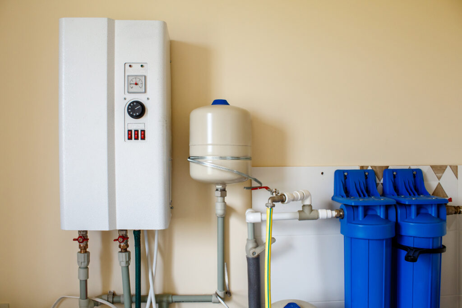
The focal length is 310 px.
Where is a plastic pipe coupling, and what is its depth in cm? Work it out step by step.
Pixel: (220, 200)
Edge pixels: (220, 185), (220, 216)
Apparent size = 216 - 185 = 31 px
Actual size ≈ 10.1 cm
Distance = focal length * actual size / apparent size = 310 * 10.1 / 31 = 101.0 cm
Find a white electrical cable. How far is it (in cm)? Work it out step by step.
Pixel: (150, 274)
Edge pixels: (146, 230), (154, 307)
Apparent size = sqrt((154 - 146)^2 + (307 - 230)^2) = 77 px
Actual size ≈ 25.5 cm
Distance = focal length * actual size / apparent size = 310 * 25.5 / 77 = 102.7 cm
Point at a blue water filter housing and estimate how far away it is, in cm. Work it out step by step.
Pixel: (365, 238)
Edge pixels: (358, 170), (372, 306)
Apparent size = sqrt((372 - 358)^2 + (306 - 170)^2) = 137 px
Actual size ≈ 41.5 cm
Distance = focal length * actual size / apparent size = 310 * 41.5 / 137 = 93.9 cm
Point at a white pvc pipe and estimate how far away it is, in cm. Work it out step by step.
Pixel: (275, 216)
Edge pixels: (245, 216), (297, 216)
Apparent size = 297 - 245 = 52 px
Actual size ≈ 16.6 cm
Distance = focal length * actual size / apparent size = 310 * 16.6 / 52 = 99.0 cm
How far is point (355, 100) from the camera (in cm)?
110.5
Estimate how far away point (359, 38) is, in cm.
110.4
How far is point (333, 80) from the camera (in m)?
1.098
